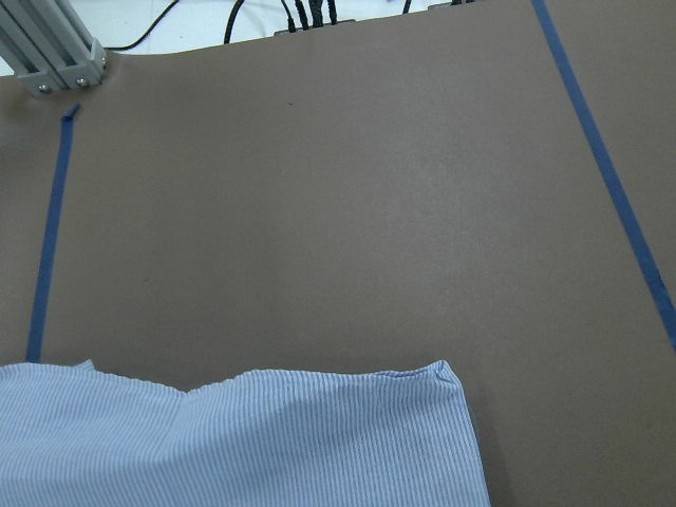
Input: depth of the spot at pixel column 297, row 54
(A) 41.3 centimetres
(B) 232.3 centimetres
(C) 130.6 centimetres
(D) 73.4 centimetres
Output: (A) 41.3 centimetres
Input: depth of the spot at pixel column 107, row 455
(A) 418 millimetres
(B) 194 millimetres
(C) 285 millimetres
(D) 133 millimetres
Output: (C) 285 millimetres
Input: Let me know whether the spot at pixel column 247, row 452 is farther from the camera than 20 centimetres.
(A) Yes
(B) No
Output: (A) Yes
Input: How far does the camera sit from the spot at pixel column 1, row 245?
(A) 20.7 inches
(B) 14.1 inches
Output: (B) 14.1 inches
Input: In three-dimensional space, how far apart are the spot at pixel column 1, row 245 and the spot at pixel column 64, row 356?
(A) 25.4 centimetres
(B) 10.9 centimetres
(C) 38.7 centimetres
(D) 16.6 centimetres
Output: (B) 10.9 centimetres
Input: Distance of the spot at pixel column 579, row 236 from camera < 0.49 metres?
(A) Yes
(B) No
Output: (A) Yes
